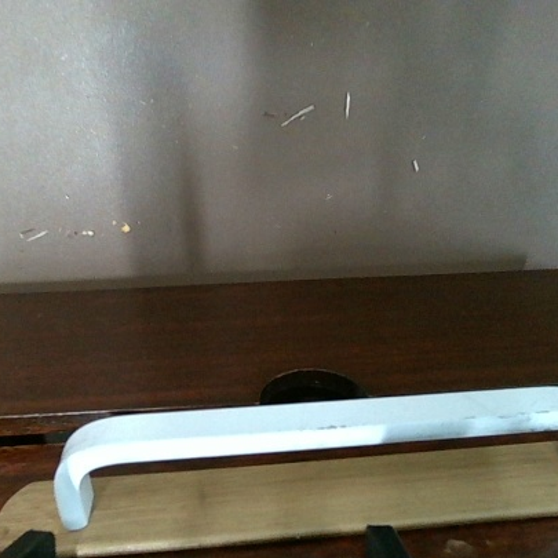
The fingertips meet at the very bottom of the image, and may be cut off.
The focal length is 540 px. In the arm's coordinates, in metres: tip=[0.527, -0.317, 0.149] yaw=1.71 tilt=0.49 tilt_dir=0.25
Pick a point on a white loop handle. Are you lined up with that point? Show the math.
White loop handle: pixel (335, 429)
Where the gripper would land: (204, 299)
Error right in the image ≈ 0.036 m
Error up in the image ≈ 0.042 m (as if seen from straight overhead; perspective puts the point's pixel below the landing spot)
Image right, in the arm's axes = (cos(yaw), sin(yaw)) = (cos(1.71), sin(1.71)) = (-0.139, 0.990)
Image up, in the arm's axes = (-sin(yaw), cos(yaw)) = (-0.990, -0.139)
Move = error right × image right + error up × image up = 0.036 × (-0.139, 0.990) + 0.042 × (-0.990, -0.139) = (-0.047, 0.030) m
New position = tip + move = (0.527, -0.317) + (-0.047, 0.030) = (0.480, -0.287) m
Length of the move = √((-0.047)² + 0.030²) = 0.056 m
Lined up (within 0.02 m)? 0.056 ≥ 0.02, so no
